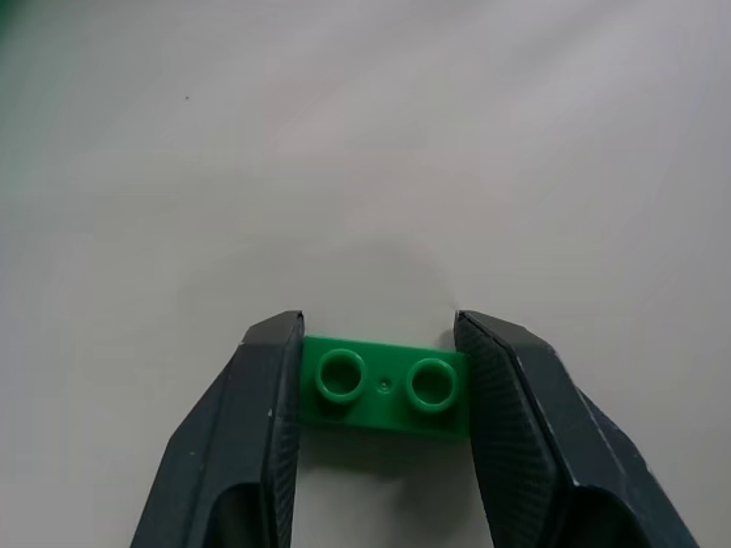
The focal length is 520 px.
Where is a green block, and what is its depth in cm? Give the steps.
Pixel: (409, 390)
Endpoints: (301, 379), (466, 397)
Size in the image = sqrt((466 - 301)^2 + (397 - 379)^2) = 166 px
Physical size: about 3.1 cm
Depth = focal length * physical size / size in the image = 520 * 3.1 / 166 = 9.7 cm
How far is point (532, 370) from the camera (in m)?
0.078
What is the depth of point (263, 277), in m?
0.116
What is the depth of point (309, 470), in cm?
9.9
